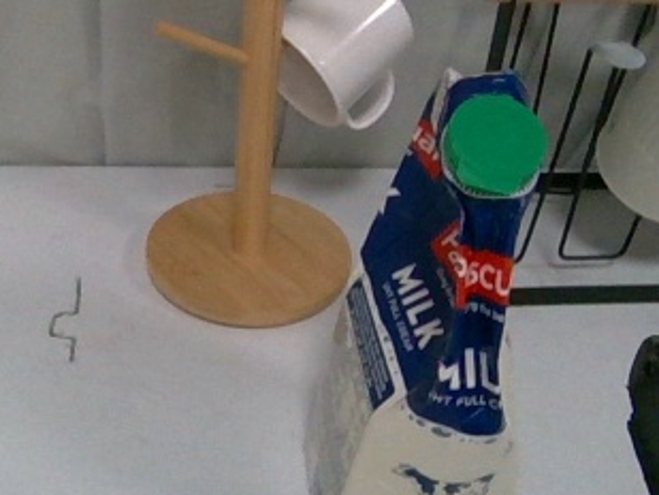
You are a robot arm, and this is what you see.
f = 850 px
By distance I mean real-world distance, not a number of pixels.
### Compute the norm of the vector from point column 186, row 39 to point column 278, row 318.
about 16.5 centimetres

### Which lies at the greater depth: point column 212, row 101 or point column 278, row 318?
point column 212, row 101

### Which one's further back, point column 186, row 39 or point column 124, row 135?
point column 124, row 135

### Which lies at a shorter distance from the camera: point column 419, row 190 or point column 201, row 37?
point column 419, row 190

### I want to know how far point column 276, row 62 is from the camera.
about 44.7 centimetres

